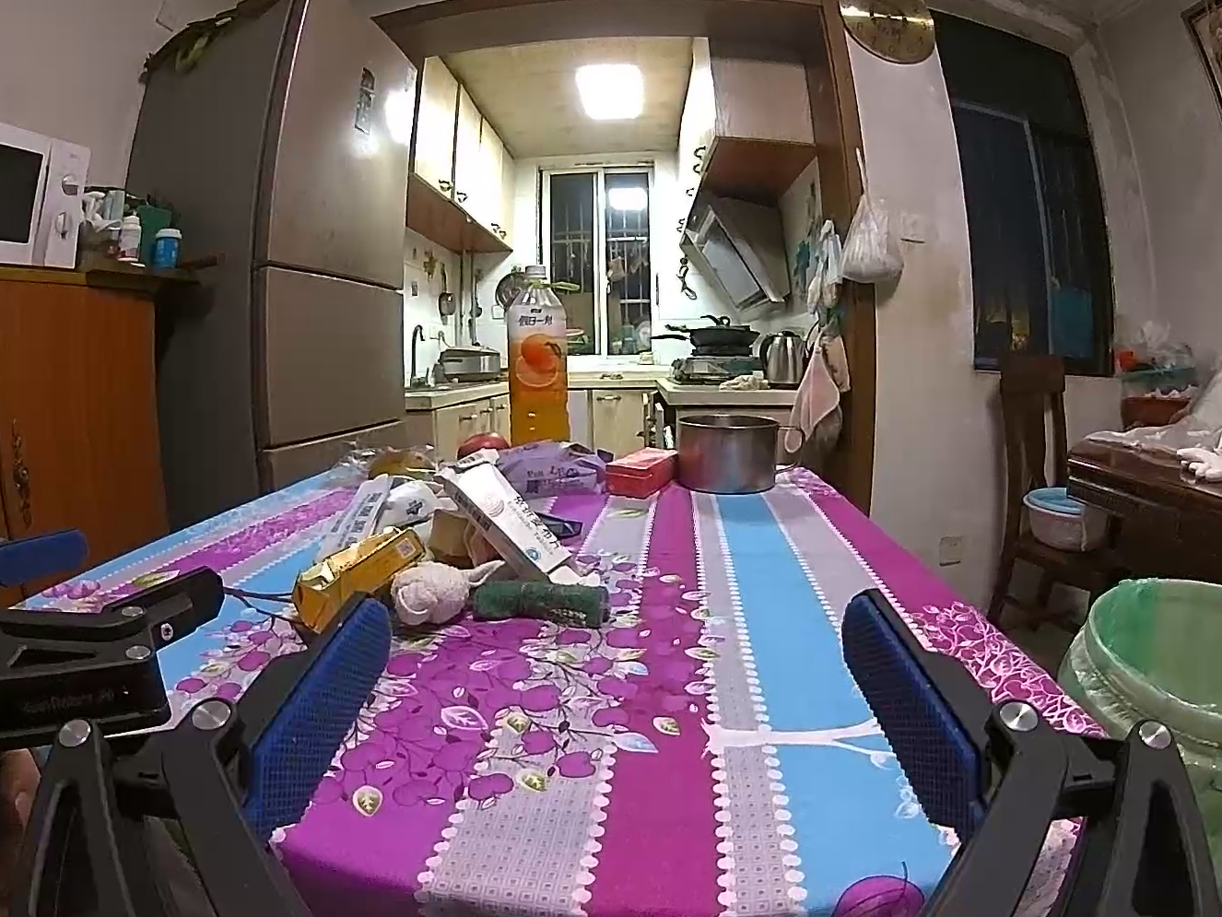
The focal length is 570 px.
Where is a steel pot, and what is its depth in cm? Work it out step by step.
Location: (726, 455)
Edges: (677, 453), (777, 453)
Size in the image = 777 - 677 = 100 px
Physical size ≈ 11.2 cm
Depth = focal length × physical size / size in the image = 570 × 11.2 / 100 = 63.8 cm
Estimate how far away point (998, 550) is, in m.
1.51
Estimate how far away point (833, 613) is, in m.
0.30
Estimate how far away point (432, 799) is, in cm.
16.0
